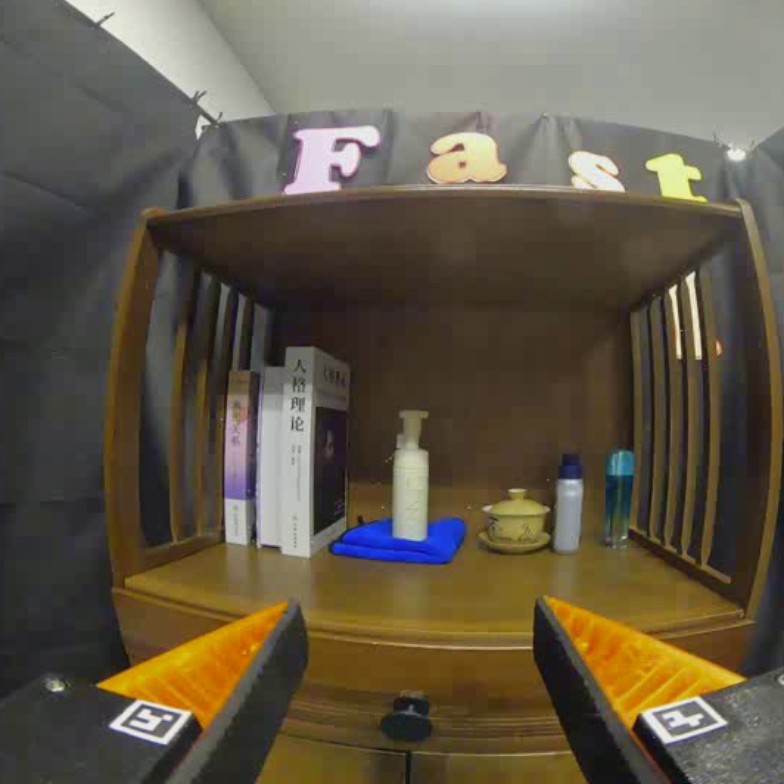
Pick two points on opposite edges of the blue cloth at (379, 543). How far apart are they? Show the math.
True size: about 15.8 cm
Edges: (332, 545), (463, 540)
Size in pixels = sqrt((463 - 332)^2 + (545 - 540)^2) = 131 px
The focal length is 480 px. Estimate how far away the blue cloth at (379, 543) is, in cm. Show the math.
Depth = focal length * true size / size in pixels = 480 * 15.8 / 131 = 57.9 cm
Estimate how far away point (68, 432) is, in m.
0.840
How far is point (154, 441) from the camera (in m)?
1.019
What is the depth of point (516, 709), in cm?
30.3
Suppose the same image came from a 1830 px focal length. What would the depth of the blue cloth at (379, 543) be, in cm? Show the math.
Depth = focal length * true size / size in pixels = 1830 * 15.8 / 131 = 220.7 cm
